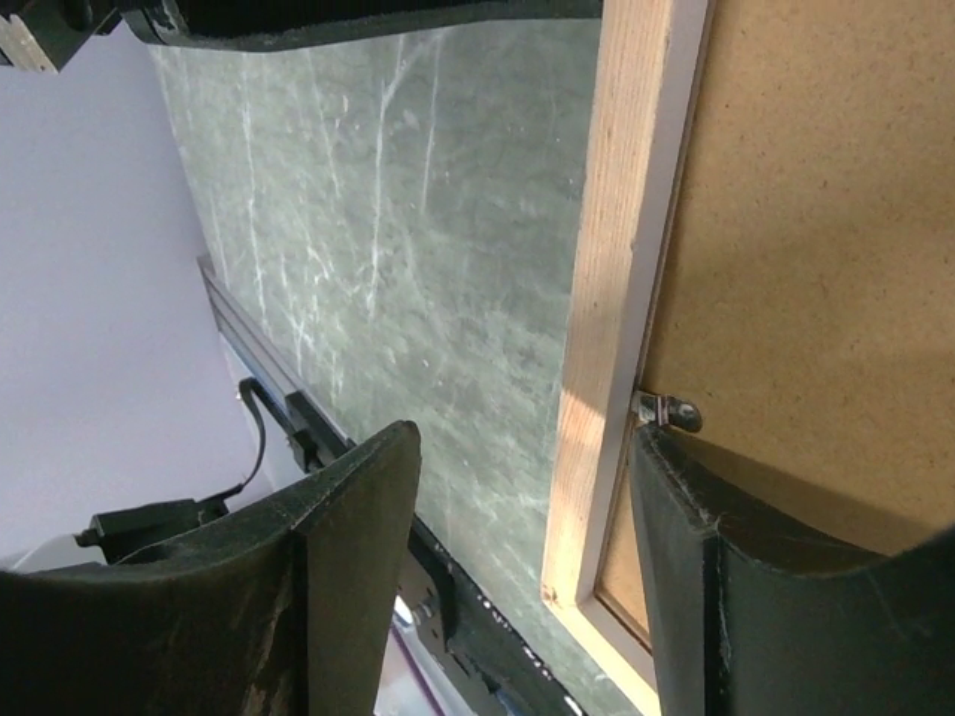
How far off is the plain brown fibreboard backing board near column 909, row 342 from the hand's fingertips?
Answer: 8.2 cm
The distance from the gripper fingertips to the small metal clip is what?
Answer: 3.2 cm
